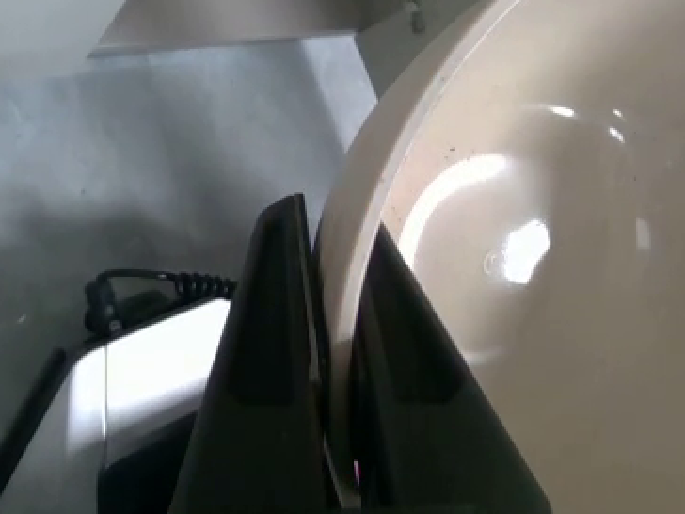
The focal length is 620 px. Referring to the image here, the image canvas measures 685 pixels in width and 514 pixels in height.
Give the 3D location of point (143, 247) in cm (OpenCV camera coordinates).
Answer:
(-24.9, -1.2, 74.5)

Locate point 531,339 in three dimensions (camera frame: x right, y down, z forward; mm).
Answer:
(49, 22, 167)

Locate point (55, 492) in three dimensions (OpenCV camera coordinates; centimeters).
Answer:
(-22.6, 18.5, 46.0)

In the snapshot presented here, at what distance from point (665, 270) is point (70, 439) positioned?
44.2cm

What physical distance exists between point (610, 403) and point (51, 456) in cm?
43.3

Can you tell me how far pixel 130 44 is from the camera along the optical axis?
2.033ft

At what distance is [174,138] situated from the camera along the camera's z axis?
0.765m

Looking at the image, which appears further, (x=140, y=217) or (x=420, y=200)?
(x=140, y=217)

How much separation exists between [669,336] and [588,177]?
4.6cm

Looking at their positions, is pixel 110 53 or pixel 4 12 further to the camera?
pixel 110 53

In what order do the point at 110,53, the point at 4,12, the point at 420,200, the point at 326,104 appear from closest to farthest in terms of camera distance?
the point at 420,200 → the point at 4,12 → the point at 110,53 → the point at 326,104

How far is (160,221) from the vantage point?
29.88 inches

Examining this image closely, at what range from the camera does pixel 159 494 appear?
512 millimetres

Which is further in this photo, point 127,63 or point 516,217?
point 127,63

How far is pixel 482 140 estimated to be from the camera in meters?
0.150

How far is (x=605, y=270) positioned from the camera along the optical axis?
0.554ft

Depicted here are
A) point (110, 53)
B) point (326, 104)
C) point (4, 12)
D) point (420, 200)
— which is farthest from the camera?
point (326, 104)

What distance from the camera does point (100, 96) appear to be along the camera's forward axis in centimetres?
69.9

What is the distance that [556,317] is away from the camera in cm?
16.8

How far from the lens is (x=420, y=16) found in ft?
2.347

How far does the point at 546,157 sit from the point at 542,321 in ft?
0.140

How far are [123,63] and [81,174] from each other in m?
0.145

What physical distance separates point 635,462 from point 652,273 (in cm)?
4.8
